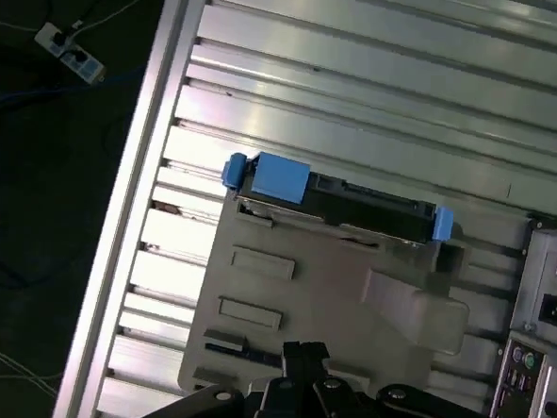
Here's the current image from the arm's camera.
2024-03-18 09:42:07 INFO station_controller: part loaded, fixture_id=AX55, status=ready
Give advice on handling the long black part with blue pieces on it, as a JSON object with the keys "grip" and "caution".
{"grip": "close the jaws gently across its narrow width", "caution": "lift it slowly and avoid bending or knocking the ends"}

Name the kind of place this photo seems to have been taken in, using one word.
Workshop

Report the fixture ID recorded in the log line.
AX55

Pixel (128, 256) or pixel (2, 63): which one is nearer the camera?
pixel (128, 256)

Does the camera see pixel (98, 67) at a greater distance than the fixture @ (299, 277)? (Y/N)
Y

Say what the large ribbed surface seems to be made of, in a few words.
Bare, silvery metal

